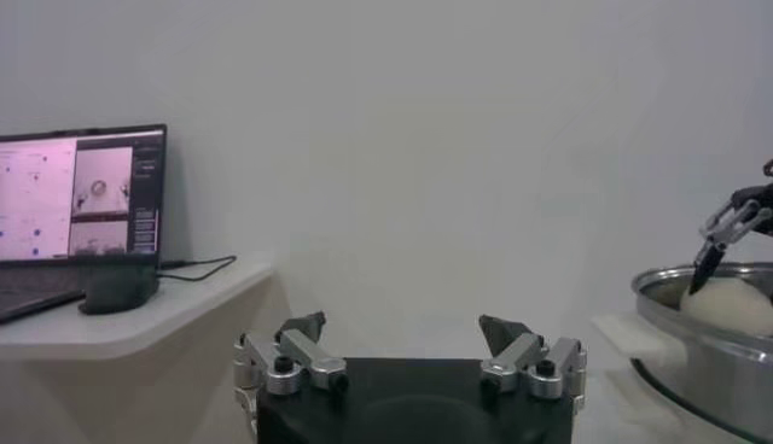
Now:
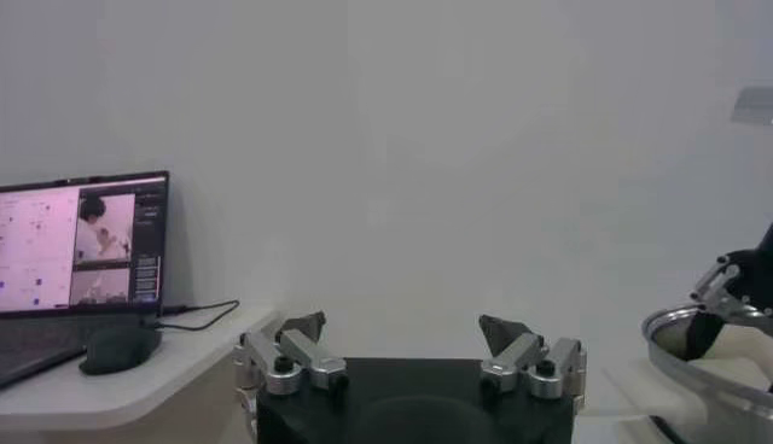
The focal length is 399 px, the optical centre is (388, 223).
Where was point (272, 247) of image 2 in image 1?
[270, 205]
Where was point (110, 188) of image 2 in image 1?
[108, 141]
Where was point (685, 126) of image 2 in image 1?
[689, 93]
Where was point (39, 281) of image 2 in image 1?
[37, 232]
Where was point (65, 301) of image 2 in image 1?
[64, 251]
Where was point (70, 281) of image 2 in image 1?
[69, 232]
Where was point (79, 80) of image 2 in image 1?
[75, 28]
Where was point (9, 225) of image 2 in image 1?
[6, 175]
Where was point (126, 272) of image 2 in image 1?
[124, 224]
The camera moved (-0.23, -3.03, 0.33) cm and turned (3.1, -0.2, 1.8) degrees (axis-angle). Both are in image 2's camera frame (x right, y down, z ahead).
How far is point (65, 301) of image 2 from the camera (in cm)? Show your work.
In image 1: (64, 251)
Lens distortion: small
Without the rotation = (64, 251) rotated by (-3.1, 0.2, -1.8) degrees = (66, 283)
Shift in y = 283 - 301 = -18 px
Pixels from centre = 283 - 223 = 60 px
Depth = (focal length * move down - pixels from centre * move ahead) / shift = (399 * (-3.03) - 60 * 0.33) / (-18) = (-1208.97 - 19.8) / (-18) = -1228.77 / (-18) = 68.3 cm
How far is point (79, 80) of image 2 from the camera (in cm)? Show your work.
In image 1: (75, 28)
Lens distortion: small
Without the rotation = (75, 28) rotated by (-3.1, 0.2, -1.8) degrees = (79, 64)
Shift in y = 64 - 80 = -16 px
Pixels from centre = 64 - 223 = -159 px
Depth = (focal length * move down - pixels from centre * move ahead) / shift = (399 * (-3.03) - (-159) * 0.33) / (-16) = (-1208.97 - (-52.47)) / (-16) = -1156.5 / (-16) = 72.3 cm
